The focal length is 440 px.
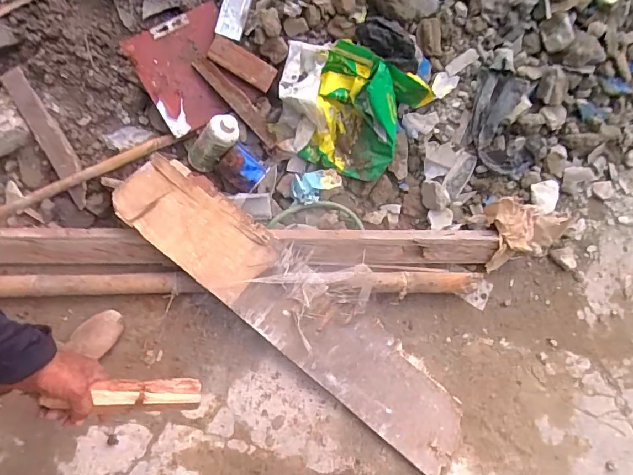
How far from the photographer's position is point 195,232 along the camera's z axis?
1187 mm

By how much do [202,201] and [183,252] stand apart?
0.478ft

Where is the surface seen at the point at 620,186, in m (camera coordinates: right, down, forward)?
(0.987, -0.164, 1.417)

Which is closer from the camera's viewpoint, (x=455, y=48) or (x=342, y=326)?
(x=342, y=326)

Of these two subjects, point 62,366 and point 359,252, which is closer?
point 62,366

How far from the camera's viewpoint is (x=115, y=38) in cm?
125.8

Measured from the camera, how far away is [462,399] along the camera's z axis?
1.19 metres

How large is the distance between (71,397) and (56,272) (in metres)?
0.84

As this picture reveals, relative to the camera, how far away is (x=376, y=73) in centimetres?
120.2

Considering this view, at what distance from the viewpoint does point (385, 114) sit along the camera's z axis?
1252 millimetres

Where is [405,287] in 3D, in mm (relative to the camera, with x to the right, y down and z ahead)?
(252, 142, 1241)

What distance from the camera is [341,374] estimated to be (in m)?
1.16

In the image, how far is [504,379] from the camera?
1.22 meters

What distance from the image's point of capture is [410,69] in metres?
1.22

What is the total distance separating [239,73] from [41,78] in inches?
22.01

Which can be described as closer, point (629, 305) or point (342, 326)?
point (342, 326)

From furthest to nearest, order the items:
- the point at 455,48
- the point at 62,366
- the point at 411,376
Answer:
the point at 455,48
the point at 411,376
the point at 62,366

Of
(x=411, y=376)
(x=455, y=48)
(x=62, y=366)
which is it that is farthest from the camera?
(x=455, y=48)

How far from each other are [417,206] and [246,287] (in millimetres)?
597

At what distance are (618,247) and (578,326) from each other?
299 mm

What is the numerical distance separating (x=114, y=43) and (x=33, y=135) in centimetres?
35.4

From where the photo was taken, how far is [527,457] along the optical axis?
114.1 cm

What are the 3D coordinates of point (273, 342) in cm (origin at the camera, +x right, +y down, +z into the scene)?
(-11.5, 27.8, 115.9)
